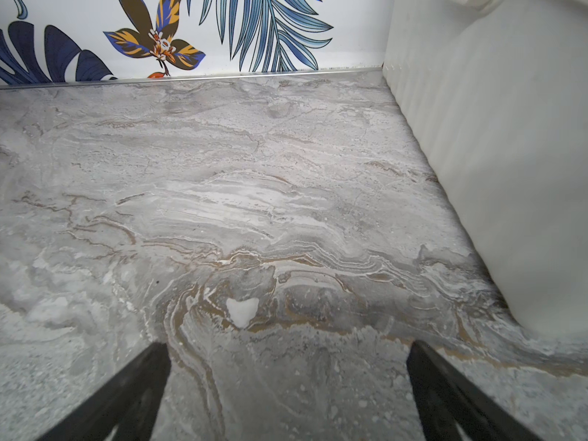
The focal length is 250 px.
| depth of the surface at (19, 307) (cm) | 16.2 |
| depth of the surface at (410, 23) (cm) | 22.3 |
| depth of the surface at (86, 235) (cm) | 19.5 |
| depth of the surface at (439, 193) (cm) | 20.6 |
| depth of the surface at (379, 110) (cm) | 28.4 |
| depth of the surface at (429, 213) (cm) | 19.6 |
